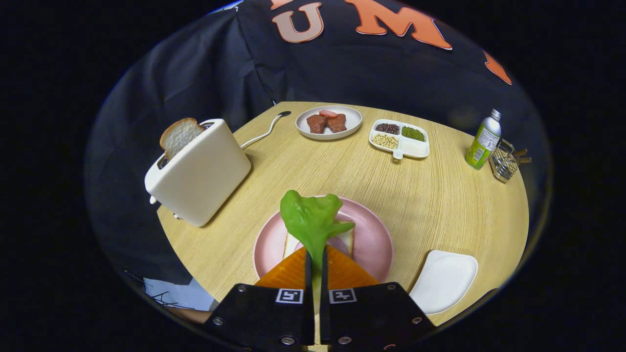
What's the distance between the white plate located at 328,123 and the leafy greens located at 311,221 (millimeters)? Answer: 401 millimeters
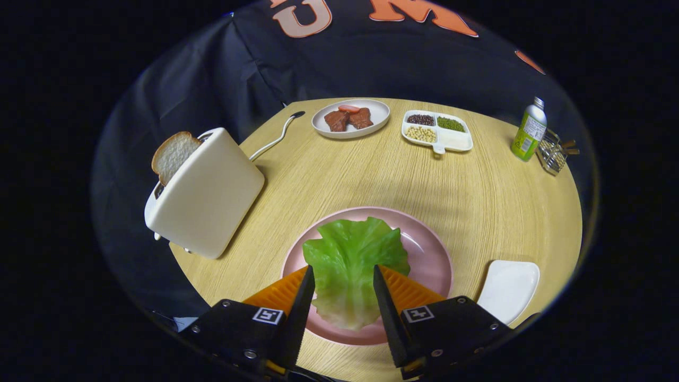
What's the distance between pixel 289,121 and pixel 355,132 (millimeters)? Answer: 309 millimeters
